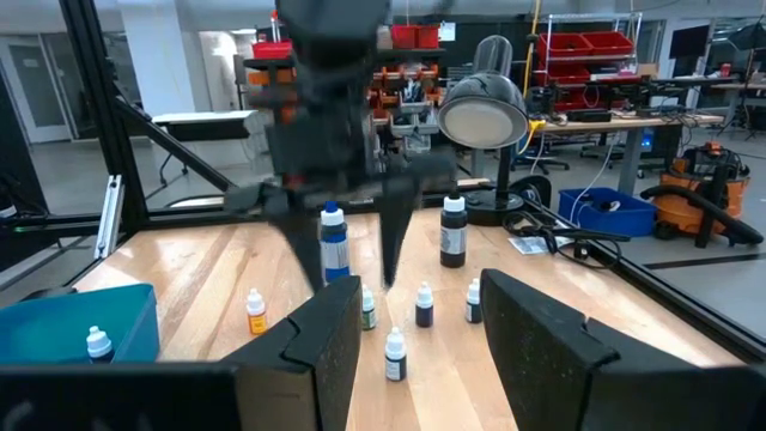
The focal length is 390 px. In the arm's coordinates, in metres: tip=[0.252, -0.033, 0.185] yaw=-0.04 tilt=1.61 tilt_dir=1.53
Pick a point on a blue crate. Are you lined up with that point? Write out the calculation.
Blue crate: at (46, 323)
Going straight down, the gripper lands: below the image
Offset right in the image: about -0.338 m
Offset up in the image: about 0.211 m
Image right, in the arm's axes = (cos(yaw), sin(yaw)) = (cos(-0.04), sin(-0.04)) = (0.999, -0.040)
Image up, in the arm's axes = (-sin(yaw), cos(yaw)) = (0.040, 0.999)
Move = offset right * image right + offset up * image up = -0.338 * (0.999, -0.040) + 0.211 * (0.040, 0.999) = (-0.329, 0.224) m
New position = tip + move = (0.252, -0.033) + (-0.329, 0.224) = (-0.077, 0.191) m
Distance to move = sqrt((-0.329)^2 + 0.224^2) = 0.398 m
Lined up (within 0.02 m)? 0.398 >= 0.02, so no
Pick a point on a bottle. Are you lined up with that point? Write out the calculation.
Bottle: at (453, 214)
Going straight down, the gripper lands: below the image
Offset right in the image: about 0.072 m
Offset up in the image: about 0.394 m
Image right, in the arm's axes = (cos(yaw), sin(yaw)) = (cos(-0.04), sin(-0.04)) = (0.999, -0.040)
Image up, in the arm's axes = (-sin(yaw), cos(yaw)) = (0.040, 0.999)
Move = offset right * image right + offset up * image up = 0.072 * (0.999, -0.040) + 0.394 * (0.040, 0.999) = (0.088, 0.391) m
New position = tip + move = (0.252, -0.033) + (0.088, 0.391) = (0.340, 0.358) m
Distance to move = sqrt(0.088^2 + 0.391^2) = 0.401 m
Lined up (within 0.02 m)? 0.401 >= 0.02, so no
